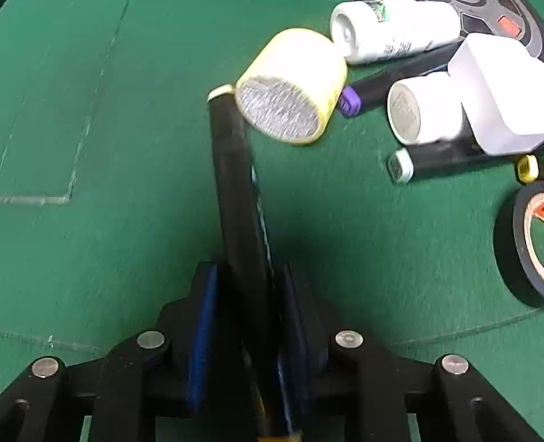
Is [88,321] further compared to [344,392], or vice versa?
[88,321]

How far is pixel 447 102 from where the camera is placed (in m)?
0.130

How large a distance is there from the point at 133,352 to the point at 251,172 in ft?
0.267

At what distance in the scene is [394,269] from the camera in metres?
0.128

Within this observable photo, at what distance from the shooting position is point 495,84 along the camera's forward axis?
0.112 m

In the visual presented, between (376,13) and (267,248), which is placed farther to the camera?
(376,13)

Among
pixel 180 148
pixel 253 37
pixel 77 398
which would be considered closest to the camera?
pixel 77 398

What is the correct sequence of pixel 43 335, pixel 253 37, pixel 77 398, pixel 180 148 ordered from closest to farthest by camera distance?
pixel 77 398 < pixel 43 335 < pixel 180 148 < pixel 253 37

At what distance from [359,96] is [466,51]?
0.176ft

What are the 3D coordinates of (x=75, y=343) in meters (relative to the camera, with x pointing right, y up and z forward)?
(-0.070, -0.046, 0.109)

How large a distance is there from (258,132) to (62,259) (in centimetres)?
9.6

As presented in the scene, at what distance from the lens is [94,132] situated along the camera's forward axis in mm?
141

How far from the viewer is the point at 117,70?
0.155 meters

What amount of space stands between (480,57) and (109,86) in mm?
170

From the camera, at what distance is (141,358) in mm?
70

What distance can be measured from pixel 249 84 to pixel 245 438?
130 millimetres

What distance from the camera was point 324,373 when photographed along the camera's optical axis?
73 mm

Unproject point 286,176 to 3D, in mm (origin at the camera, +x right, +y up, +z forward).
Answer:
(6, 17, 139)

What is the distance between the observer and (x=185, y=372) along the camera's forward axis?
0.070 meters

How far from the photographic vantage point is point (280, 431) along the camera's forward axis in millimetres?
96

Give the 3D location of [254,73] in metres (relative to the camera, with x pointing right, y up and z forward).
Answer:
(-0.006, 0.056, 0.126)

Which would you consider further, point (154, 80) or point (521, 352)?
point (154, 80)

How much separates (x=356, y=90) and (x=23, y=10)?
0.239 metres
